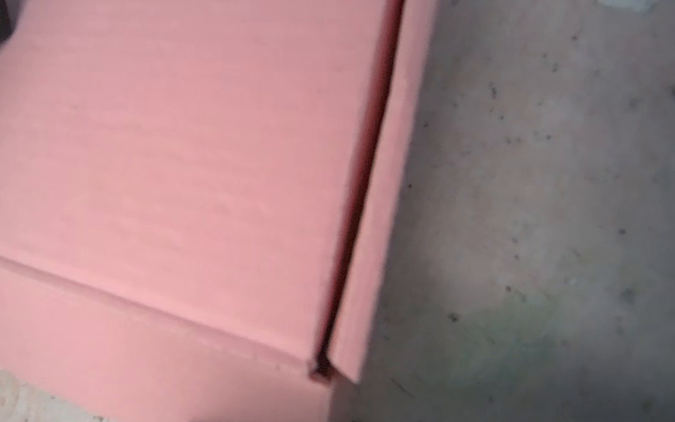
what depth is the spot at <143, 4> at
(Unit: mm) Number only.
90
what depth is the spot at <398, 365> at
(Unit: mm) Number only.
110
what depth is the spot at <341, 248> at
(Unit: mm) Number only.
73
